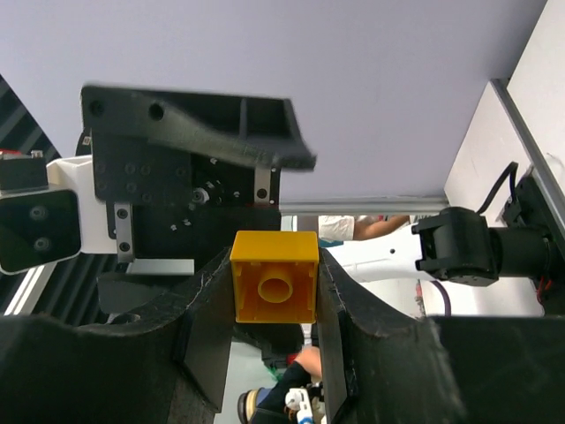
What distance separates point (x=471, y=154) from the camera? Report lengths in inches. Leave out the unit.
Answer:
25.0
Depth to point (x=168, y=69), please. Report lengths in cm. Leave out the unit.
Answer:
57.3
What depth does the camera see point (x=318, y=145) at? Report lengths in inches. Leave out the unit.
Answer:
27.2
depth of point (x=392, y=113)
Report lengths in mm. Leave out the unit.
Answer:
630
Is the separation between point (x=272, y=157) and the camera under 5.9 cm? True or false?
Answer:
False.
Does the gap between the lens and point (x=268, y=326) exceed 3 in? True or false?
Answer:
True.
